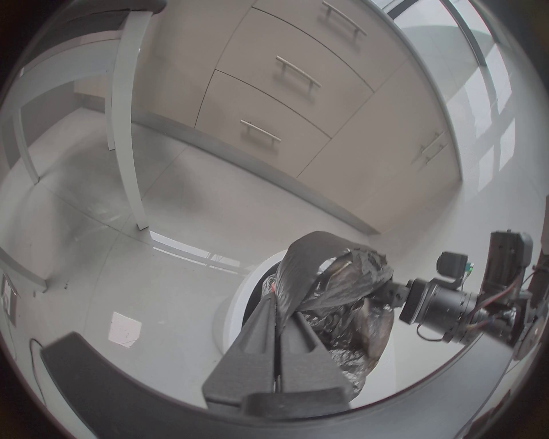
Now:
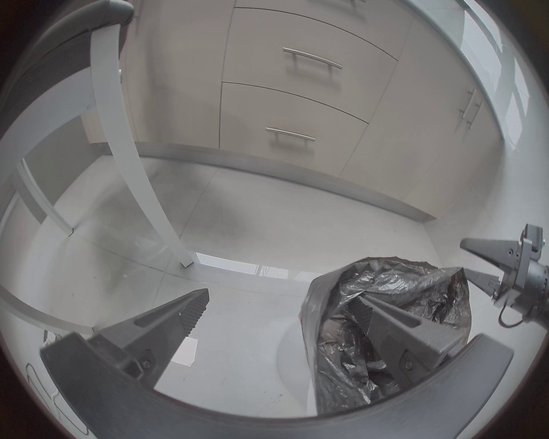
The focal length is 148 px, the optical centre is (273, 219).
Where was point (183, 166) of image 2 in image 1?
[156, 137]
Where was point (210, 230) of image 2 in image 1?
[169, 201]
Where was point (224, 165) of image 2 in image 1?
[195, 144]
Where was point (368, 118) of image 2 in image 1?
[332, 134]
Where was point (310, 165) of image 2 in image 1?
[272, 162]
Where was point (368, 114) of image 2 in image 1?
[333, 130]
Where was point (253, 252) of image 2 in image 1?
[205, 228]
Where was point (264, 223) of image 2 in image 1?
[220, 205]
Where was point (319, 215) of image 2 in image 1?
[271, 208]
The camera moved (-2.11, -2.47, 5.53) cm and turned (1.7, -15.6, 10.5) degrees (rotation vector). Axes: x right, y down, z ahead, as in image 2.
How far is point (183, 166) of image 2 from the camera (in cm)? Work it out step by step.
Same point in image 1: (156, 137)
Lens distortion: too large to triangulate
Depth ≈ 55.2 cm
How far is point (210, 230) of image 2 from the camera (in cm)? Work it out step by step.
Same point in image 1: (169, 201)
Lens distortion: too large to triangulate
Depth ≈ 40.3 cm
